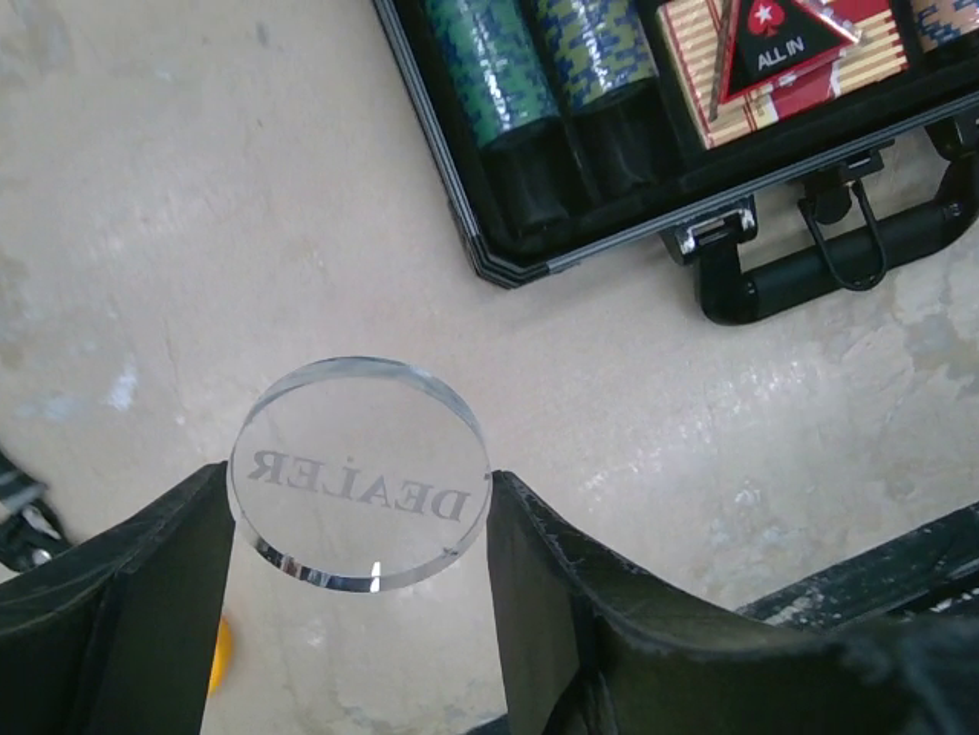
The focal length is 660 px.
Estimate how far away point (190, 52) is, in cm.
32.5
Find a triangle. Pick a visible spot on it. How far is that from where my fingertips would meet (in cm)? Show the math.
Where the fingertips would meet: pixel (362, 480), depth ≈ 14.8 cm
Triangle: pixel (790, 37), depth ≈ 27.8 cm
Forward = object depth - fingertip depth = 27.8 - 14.8 = 13.0 cm
Right of the fingertips ≈ 17.5 cm
Down from the fingertips ≈ -16.6 cm
Total distance = sqrt(forward^2 + right^2 + down^2) = sqrt(13.0^2 + 17.5^2 + (-16.6)^2) = 27.4 cm
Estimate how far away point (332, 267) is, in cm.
33.4
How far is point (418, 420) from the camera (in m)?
0.137
